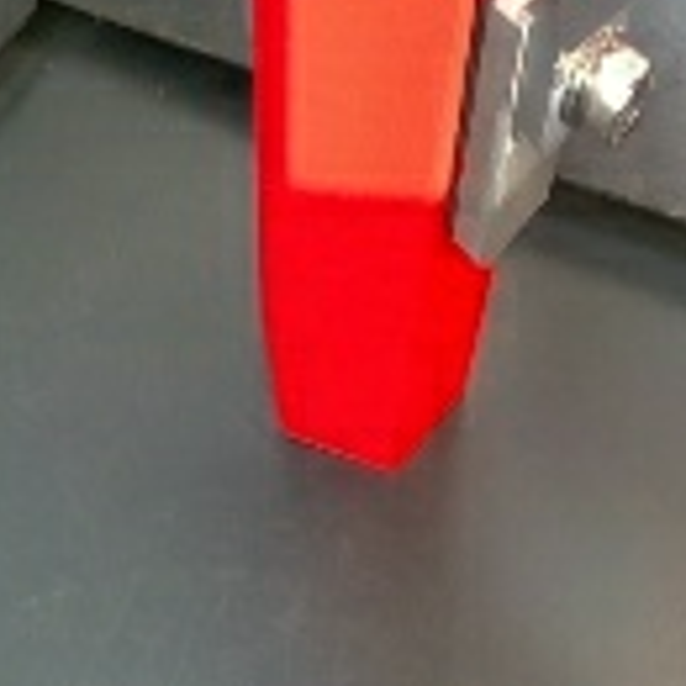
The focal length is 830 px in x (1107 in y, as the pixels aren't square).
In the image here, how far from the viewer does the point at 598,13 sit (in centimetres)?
10.8

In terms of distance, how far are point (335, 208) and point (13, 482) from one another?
9.1 centimetres

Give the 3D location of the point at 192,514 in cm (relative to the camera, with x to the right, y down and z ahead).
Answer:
(-3.2, 2.7, 17.9)

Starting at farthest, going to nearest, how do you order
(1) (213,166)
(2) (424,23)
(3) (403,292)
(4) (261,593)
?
1. (1) (213,166)
2. (4) (261,593)
3. (3) (403,292)
4. (2) (424,23)

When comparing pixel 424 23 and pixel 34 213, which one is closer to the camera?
pixel 424 23

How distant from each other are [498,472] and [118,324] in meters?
0.094

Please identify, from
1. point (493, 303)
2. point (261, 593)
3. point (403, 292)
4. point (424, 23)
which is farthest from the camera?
point (493, 303)

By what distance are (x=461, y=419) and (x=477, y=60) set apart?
0.088m

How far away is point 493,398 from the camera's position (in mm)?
194

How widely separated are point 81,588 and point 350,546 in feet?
0.182

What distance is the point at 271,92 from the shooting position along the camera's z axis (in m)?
0.136

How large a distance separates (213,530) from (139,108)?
109mm

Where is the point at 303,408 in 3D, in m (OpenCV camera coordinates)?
(-0.009, 0.010, 0.180)

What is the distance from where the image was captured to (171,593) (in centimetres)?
17.1

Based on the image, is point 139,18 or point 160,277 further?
point 139,18

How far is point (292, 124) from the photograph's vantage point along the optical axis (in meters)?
0.136

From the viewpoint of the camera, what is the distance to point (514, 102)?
0.114 meters

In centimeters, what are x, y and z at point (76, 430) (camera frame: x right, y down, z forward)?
(-6.1, 1.5, 18.8)

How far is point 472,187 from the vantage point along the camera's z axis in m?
0.128

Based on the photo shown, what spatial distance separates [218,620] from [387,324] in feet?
0.187

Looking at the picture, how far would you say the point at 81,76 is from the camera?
0.247m

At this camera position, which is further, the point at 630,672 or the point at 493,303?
the point at 493,303

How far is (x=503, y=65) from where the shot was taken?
11.0 centimetres
